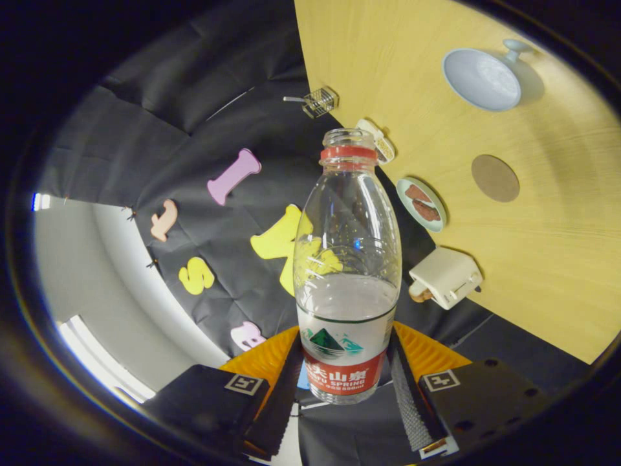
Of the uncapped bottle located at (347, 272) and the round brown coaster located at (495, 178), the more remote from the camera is the round brown coaster.
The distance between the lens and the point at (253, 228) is 92.2 centimetres.
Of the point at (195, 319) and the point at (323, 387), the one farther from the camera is the point at (195, 319).
